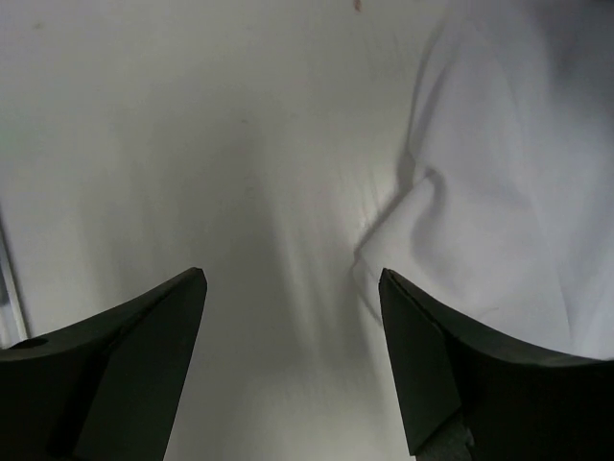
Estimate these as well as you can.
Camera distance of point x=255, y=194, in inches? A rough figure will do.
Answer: 7
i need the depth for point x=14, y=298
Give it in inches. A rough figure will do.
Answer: 8
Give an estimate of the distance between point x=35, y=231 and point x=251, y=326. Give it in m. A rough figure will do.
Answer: 0.13
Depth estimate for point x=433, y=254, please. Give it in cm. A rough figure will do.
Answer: 18
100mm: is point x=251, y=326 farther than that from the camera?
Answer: yes
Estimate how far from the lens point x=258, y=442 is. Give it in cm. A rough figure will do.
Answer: 19
